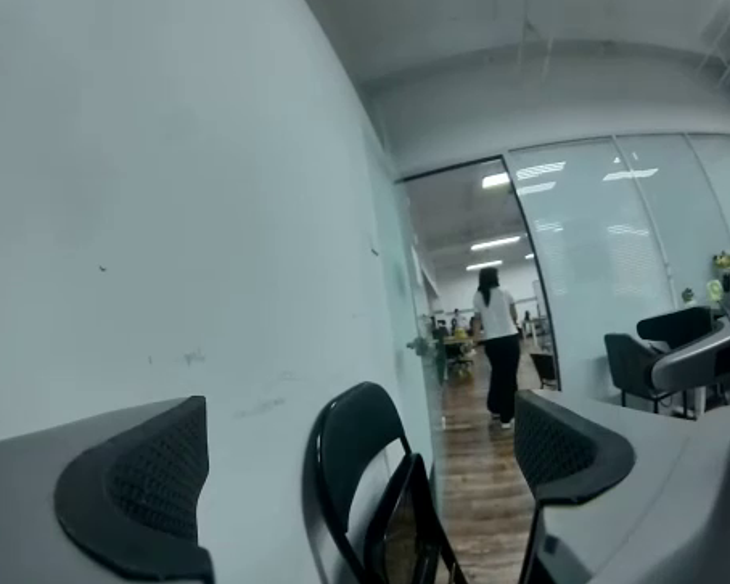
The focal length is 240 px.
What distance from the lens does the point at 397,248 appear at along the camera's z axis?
4.434 feet

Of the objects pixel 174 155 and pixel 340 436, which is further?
pixel 340 436

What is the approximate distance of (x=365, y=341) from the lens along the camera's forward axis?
0.74m

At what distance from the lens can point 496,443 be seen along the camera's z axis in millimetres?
1738

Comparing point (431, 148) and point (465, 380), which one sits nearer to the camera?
point (431, 148)

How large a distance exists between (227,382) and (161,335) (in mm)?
101

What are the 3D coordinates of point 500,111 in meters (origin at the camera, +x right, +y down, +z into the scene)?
(1.225, -1.603, 1.688)

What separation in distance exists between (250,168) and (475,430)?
2.63 metres

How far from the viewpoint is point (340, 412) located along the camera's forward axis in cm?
45.6

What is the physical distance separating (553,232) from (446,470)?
1938 millimetres

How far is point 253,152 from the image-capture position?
375 millimetres

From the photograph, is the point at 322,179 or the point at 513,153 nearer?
the point at 322,179

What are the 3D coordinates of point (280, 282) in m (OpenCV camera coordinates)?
(-0.147, -0.016, 0.410)

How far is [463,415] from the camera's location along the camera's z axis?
249.8cm

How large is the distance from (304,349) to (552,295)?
179.5cm

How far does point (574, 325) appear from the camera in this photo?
1.41m

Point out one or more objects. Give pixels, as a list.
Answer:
- chair (381, 544)

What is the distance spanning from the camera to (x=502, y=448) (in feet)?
5.33
